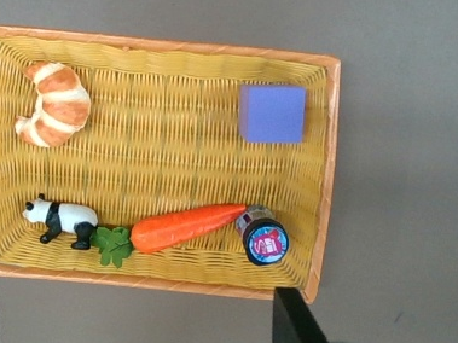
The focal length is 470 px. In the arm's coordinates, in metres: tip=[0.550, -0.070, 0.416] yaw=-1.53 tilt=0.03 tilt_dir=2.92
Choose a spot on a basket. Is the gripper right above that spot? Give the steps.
Basket: at (158, 147)
Going straight down, the gripper lands at: (159, 149)
Error right in the picture ≈ 0.000 m
Error up in the picture ≈ 0.001 m
Picture right, in the arm's axes = (cos(yaw), sin(yaw)) = (cos(-1.53), sin(-1.53)) = (0.041, -0.999)
Picture up, in the arm's axes = (-sin(yaw), cos(yaw)) = (0.999, 0.041)
Move = error right · picture right + error up · picture up = 0.000 · (0.041, -0.999) + 0.001 · (0.999, 0.041) = (0.001, 0.000) m
Target = tip + move = (0.550, -0.070) + (0.001, 0.000) = (0.551, -0.070) m
Length of the move = √(0.001² + 0.000²) = 0.001 m
Lined up (within 0.02 m)? 0.001 < 0.02, so yes
